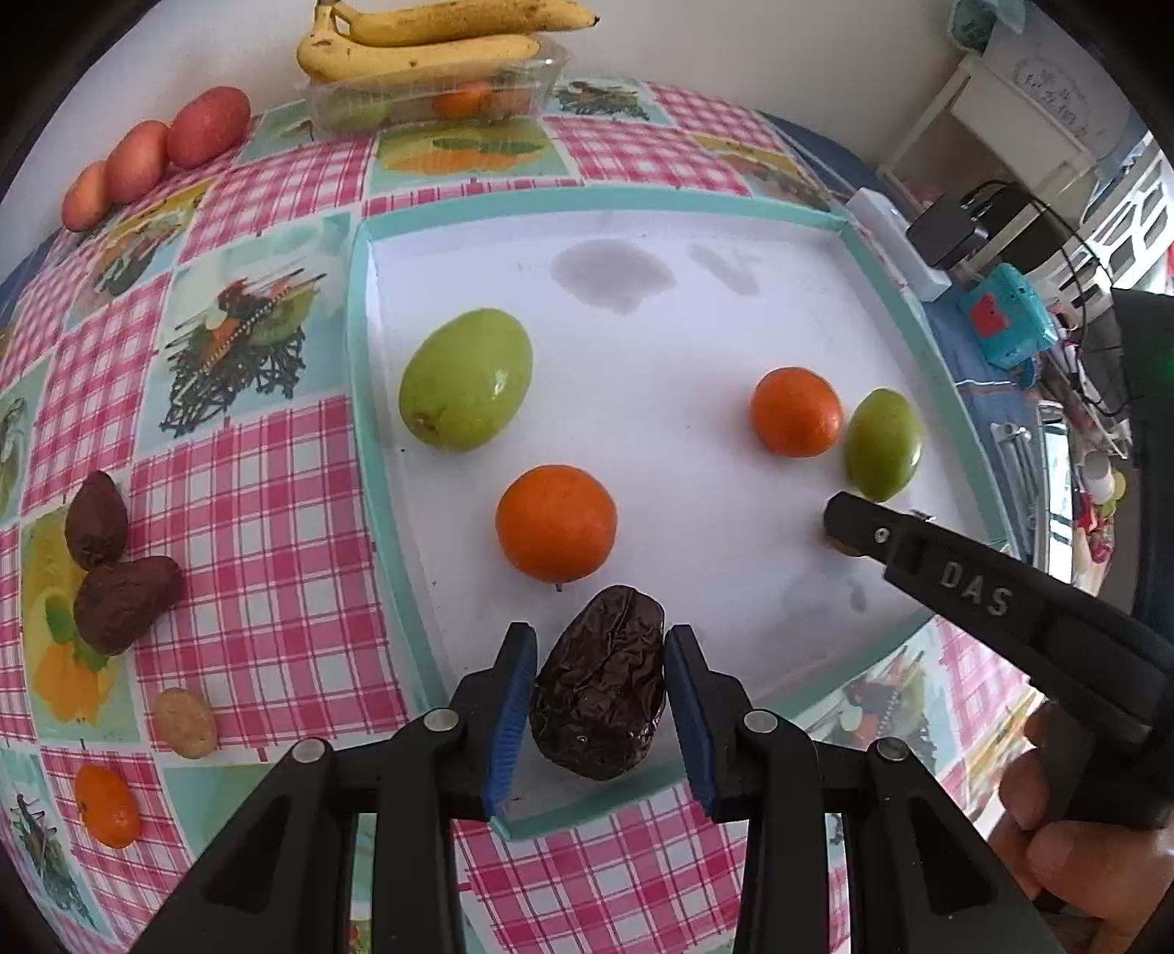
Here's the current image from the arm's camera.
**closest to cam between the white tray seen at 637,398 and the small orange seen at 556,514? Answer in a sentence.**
Of the small orange seen at 556,514 and the white tray seen at 637,398, the one nearer the lens is the small orange.

